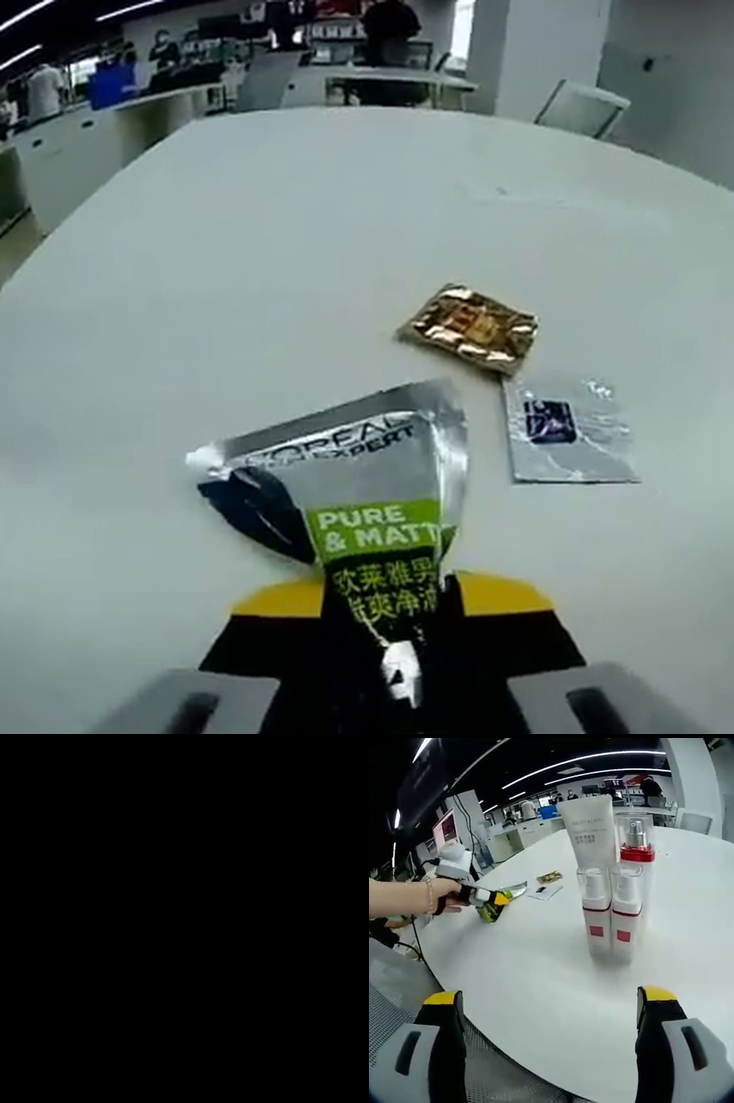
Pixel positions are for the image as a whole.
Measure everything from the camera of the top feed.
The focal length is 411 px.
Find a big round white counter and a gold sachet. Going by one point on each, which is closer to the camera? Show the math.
Big round white counter: pixel (111, 371), depth ≈ 17.8 cm
Gold sachet: pixel (472, 327), depth ≈ 21.6 cm
Compare the depths: 17.8 < 21.6
Closer: big round white counter
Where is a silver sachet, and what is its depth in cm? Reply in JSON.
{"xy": [565, 433], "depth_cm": 17.3}
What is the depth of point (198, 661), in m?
0.098
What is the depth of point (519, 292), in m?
0.249
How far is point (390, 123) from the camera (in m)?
0.615
